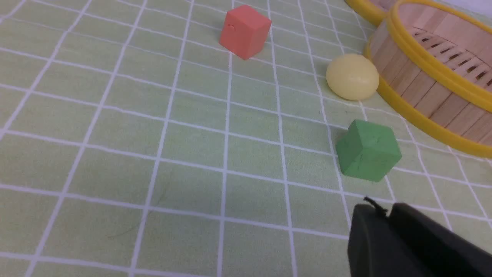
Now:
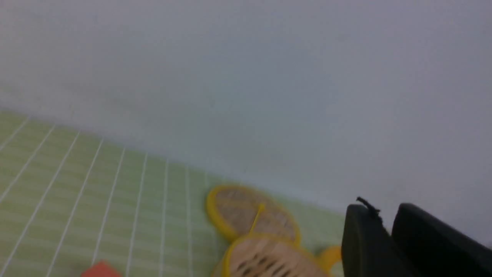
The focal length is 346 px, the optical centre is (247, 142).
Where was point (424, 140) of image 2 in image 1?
out of view
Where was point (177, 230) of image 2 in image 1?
[314, 9]
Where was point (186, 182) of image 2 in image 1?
out of view
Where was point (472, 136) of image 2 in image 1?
out of view
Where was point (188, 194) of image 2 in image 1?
out of view
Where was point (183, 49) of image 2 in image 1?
out of view
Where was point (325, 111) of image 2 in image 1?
out of view
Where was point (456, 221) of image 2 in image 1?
out of view
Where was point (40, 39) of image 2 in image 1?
out of view
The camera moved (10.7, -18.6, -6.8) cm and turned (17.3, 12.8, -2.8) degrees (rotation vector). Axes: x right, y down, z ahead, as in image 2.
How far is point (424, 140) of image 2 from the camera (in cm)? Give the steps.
In image 1: out of view, so can't triangulate
Depth: about 89.4 cm
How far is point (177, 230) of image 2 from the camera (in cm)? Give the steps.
In image 1: (314, 9)
Lens distortion: small
Without the rotation = (314, 9) rotated by (-17.3, -12.8, 2.8) degrees = (237, 122)
Parallax in y = 122 - 230 = -108 px
Pixels from centre = 122 - 142 = -20 px
Depth = (focal length * move down - pixels from centre * move ahead) / parallax = (346 * (-18.6) - (-20) * (-6.8)) / (-108) = (-6435.6 - 136) / (-108) = -6571.6 / (-108) = 60.8 cm
